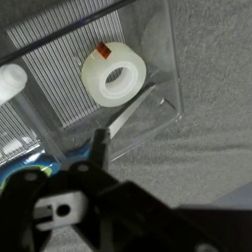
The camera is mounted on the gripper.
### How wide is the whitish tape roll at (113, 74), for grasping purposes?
5.6 centimeters.

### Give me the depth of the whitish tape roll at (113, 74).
26.8 centimeters.

